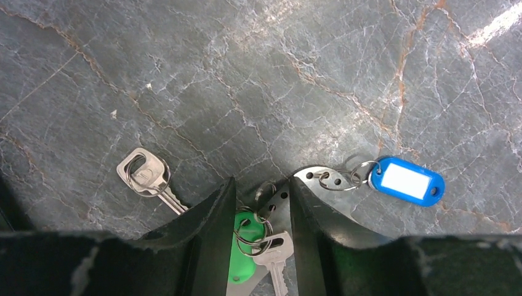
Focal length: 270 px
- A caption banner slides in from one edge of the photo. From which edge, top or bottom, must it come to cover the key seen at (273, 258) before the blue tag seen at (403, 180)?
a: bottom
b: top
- a
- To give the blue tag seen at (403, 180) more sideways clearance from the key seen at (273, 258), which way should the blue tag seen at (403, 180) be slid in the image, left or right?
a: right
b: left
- a
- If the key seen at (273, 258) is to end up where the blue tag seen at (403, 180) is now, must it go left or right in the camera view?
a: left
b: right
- b
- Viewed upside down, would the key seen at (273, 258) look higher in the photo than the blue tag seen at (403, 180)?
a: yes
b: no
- a
